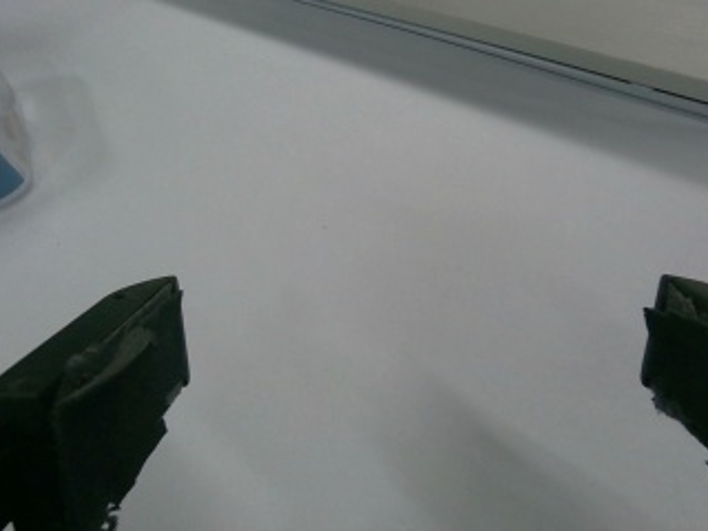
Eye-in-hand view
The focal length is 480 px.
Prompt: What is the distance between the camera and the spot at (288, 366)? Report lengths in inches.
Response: Around 6.3 inches.

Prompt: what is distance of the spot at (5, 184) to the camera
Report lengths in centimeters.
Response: It's roughly 22.9 centimeters from the lens.

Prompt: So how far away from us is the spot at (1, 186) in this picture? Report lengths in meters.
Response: It's roughly 0.229 meters from the lens.

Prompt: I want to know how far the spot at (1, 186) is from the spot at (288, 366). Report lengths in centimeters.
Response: Estimated: 17.4 centimeters.

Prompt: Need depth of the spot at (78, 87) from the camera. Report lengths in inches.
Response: I'd say 11.5 inches.

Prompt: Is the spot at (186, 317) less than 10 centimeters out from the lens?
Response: no

